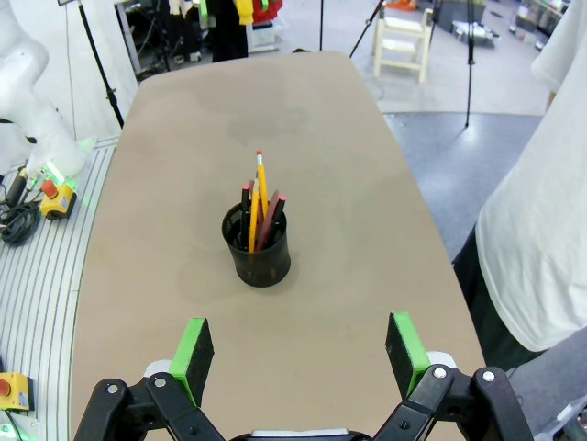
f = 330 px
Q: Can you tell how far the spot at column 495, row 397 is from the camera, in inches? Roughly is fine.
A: around 3 inches
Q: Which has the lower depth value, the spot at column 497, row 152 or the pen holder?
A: the pen holder
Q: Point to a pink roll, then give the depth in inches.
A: not visible
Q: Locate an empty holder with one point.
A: no empty holder visible
